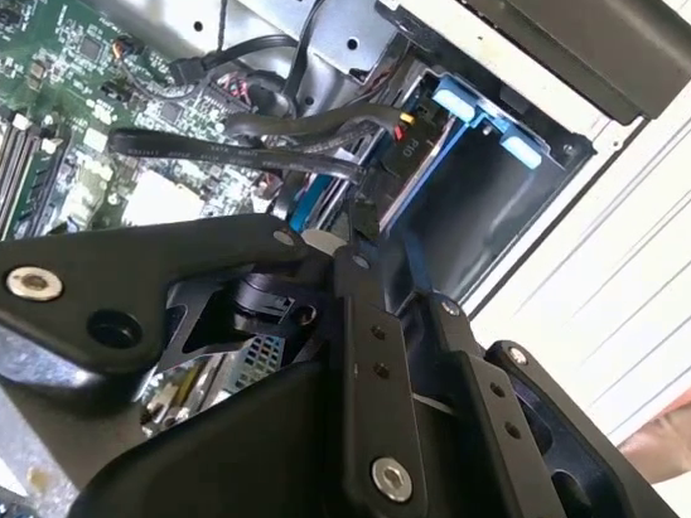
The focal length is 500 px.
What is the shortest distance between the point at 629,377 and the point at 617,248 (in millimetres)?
126

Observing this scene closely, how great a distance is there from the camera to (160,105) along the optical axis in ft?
1.079

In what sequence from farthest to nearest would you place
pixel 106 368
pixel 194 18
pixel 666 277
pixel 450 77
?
pixel 666 277, pixel 194 18, pixel 450 77, pixel 106 368

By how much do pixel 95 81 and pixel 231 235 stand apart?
0.286m

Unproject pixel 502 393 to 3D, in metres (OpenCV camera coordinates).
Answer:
(0.029, 0.025, 0.090)

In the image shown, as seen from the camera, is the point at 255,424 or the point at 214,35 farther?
the point at 214,35

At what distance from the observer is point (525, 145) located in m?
0.184

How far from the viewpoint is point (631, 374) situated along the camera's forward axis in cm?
41.4

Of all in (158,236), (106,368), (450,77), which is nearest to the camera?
(106,368)

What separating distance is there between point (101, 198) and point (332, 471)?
347mm

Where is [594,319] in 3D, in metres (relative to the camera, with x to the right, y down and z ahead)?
(0.199, 0.048, 0.392)

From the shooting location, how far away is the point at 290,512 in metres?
0.062

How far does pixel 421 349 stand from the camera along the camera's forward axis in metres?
0.113

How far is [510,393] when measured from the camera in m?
0.090

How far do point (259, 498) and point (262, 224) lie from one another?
0.062 m

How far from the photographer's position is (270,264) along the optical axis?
101mm

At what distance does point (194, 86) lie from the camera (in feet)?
1.059

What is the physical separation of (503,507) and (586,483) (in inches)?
1.35

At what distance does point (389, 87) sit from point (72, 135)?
9.08 inches

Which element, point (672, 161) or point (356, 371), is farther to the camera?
point (672, 161)

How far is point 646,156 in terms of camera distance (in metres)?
0.336

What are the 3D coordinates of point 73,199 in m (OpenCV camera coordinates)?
(-0.194, -0.042, 0.359)
